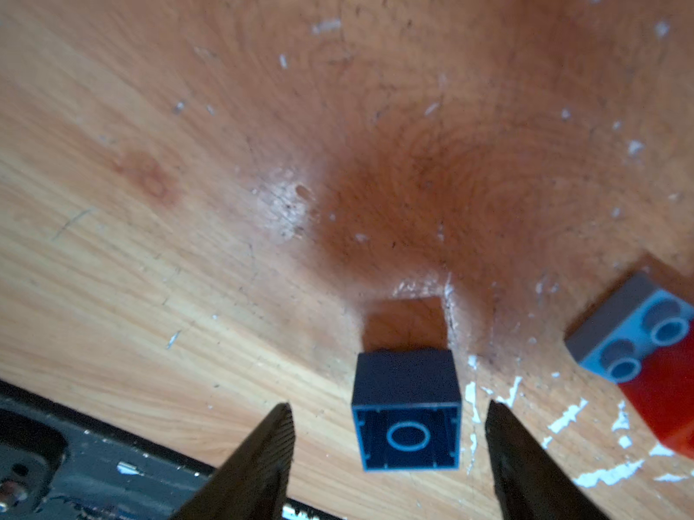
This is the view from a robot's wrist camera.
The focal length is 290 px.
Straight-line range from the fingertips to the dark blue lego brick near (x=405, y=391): 0.016 m.
